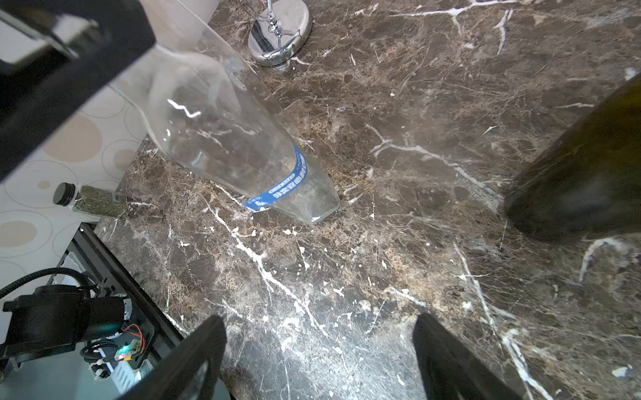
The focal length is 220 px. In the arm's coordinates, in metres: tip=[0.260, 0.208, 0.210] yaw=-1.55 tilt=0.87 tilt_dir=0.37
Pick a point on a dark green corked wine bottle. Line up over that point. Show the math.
Dark green corked wine bottle: at (573, 197)
Spot straight below the gripper: (383, 299)
Offset right in the image ≈ 0.146 m
Offset up in the image ≈ 0.070 m
Image right, in the arm's axes = (cos(yaw), sin(yaw)) = (cos(-1.55), sin(-1.55)) = (0.021, -1.000)
Image up, in the arm's axes = (-sin(yaw), cos(yaw)) = (1.000, 0.021)
Move = offset right × image right + offset up × image up = 0.146 × (0.021, -1.000) + 0.070 × (1.000, 0.021) = (0.073, -0.145) m
New position = tip + move = (0.260, 0.208) + (0.073, -0.145) = (0.333, 0.063) m
Distance to move = √(0.073² + (-0.145)²) = 0.162 m
Lined up already (within 0.02 m)? 0.162 ≥ 0.02, so no
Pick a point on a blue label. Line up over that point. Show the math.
Blue label: at (294, 178)
Spot straight below the gripper: (383, 299)
Offset right in the image ≈ -0.044 m
Offset up in the image ≈ 0.093 m
Image right, in the arm's axes = (cos(yaw), sin(yaw)) = (cos(-1.55), sin(-1.55)) = (0.021, -1.000)
Image up, in the arm's axes = (-sin(yaw), cos(yaw)) = (1.000, 0.021)
Move = offset right × image right + offset up × image up = -0.044 × (0.021, -1.000) + 0.093 × (1.000, 0.021) = (0.092, 0.046) m
New position = tip + move = (0.260, 0.208) + (0.092, 0.046) = (0.352, 0.254) m
Distance to move = √(0.092² + 0.046²) = 0.103 m
Lined up already (within 0.02 m)? 0.103 ≥ 0.02, so no
